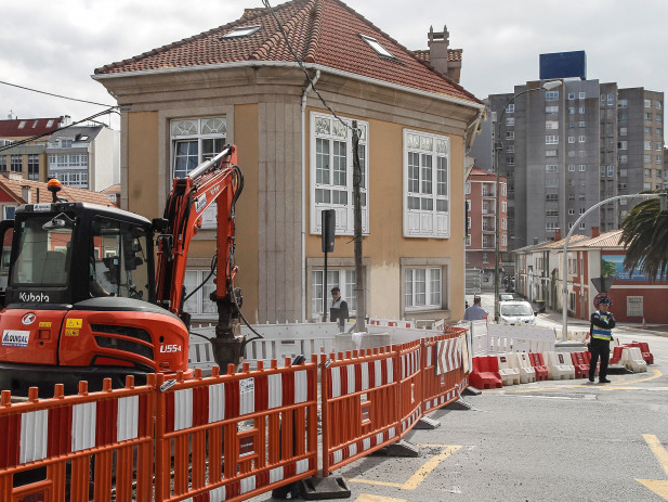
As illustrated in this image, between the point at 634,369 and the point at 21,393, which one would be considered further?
the point at 634,369

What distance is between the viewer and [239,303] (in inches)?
455

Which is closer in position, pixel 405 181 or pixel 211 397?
pixel 211 397

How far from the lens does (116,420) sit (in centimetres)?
467

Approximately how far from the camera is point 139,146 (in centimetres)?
1820

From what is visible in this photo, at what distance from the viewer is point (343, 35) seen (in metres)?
20.8

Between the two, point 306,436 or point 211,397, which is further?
point 306,436

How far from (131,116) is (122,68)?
1.24 meters

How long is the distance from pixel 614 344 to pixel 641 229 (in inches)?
962

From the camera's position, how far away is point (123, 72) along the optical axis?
709 inches

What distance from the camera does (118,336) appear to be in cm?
707

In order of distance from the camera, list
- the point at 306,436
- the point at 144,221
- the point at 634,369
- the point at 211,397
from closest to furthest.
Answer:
the point at 211,397 < the point at 306,436 < the point at 144,221 < the point at 634,369

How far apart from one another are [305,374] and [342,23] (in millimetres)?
17409

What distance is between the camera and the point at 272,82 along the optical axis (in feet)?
56.1

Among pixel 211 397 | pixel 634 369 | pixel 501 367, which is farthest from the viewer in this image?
pixel 634 369

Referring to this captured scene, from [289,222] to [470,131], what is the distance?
29.1 ft

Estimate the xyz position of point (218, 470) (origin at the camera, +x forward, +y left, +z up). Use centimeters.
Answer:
(542, 85, -161)

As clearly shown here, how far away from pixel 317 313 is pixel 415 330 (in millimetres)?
3654

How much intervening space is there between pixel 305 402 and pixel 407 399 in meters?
2.47

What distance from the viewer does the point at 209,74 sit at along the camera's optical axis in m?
17.4

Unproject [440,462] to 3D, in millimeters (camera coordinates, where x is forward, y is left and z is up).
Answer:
(7766, -1119, -2226)

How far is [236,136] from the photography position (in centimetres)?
1741

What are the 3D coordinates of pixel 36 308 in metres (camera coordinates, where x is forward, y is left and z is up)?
(7.26, 2.93, -0.56)
